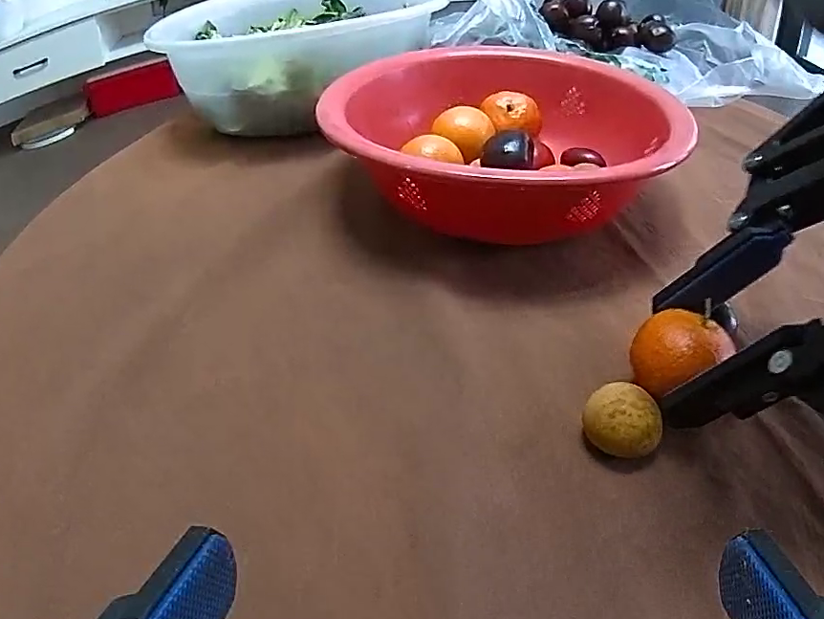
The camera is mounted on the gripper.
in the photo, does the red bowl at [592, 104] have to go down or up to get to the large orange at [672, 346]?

down

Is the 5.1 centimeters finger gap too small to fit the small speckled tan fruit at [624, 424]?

no

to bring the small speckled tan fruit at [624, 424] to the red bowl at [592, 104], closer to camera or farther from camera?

farther

